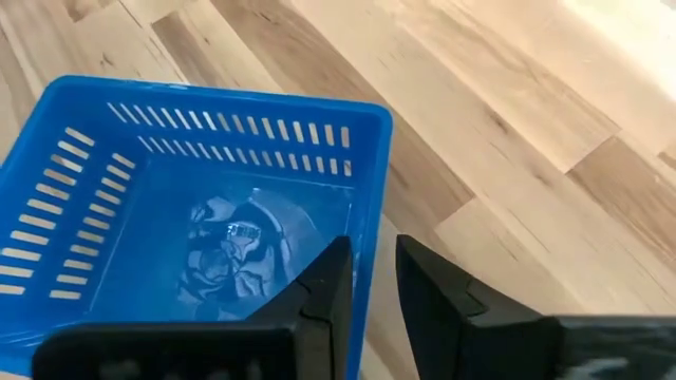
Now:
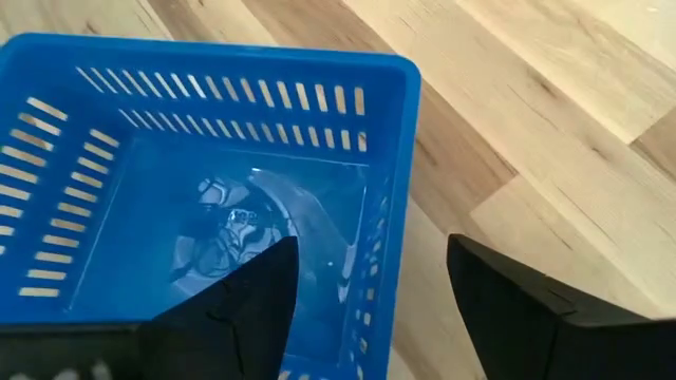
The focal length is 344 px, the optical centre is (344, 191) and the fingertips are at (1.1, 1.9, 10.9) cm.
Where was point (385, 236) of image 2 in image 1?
[362, 249]
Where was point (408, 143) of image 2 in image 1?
[382, 172]
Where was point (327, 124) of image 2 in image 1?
[319, 153]
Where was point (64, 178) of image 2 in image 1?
[90, 196]
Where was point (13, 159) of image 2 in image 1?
[51, 180]
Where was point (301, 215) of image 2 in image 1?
[294, 230]
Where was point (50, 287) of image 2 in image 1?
[73, 291]
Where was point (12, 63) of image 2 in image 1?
[54, 101]
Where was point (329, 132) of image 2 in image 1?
[319, 160]
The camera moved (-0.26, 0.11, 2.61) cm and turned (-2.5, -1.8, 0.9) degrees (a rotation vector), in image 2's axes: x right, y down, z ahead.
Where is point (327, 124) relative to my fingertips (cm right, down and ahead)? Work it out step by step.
In image 1: (319, 153)
Lens distortion: small, but the parallax is too slight for a reliable depth
Estimated depth ≈ 13.7 cm
Right of the camera = (x - centre x) × depth / focal length = (327 - 344) × 13.7 / 344 = -0.7 cm
Down from the camera = (y - centre y) × depth / focal length = (124 - 191) × 13.7 / 344 = -2.7 cm
From the fingertips = (right, down, depth) - fingertips = (-0.7, -2.7, 13.7) - (1.1, 1.9, 10.9) = (-1.8, -4.6, 2.8) cm
Between the fingers? no
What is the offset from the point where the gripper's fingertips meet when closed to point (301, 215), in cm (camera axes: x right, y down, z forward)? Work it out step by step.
In image 1: (294, 230)
Lens distortion: small
With the camera's turn undone = (294, 230) rotated by (2.5, 1.8, -0.9) degrees = (306, 215)
Shift in x = 306 - 301 = 5 px, too small to triangulate
Estimated depth ≈ 15.1 cm
Right of the camera = (x - centre x) × depth / focal length = (301 - 344) × 15.1 / 344 = -1.9 cm
Down from the camera = (y - centre y) × depth / focal length = (215 - 191) × 15.1 / 344 = 1.1 cm
From the fingertips = (right, down, depth) - fingertips = (-1.9, 1.1, 15.1) - (1.1, 1.9, 10.9) = (-3.0, -0.8, 4.2) cm
Between the fingers? no
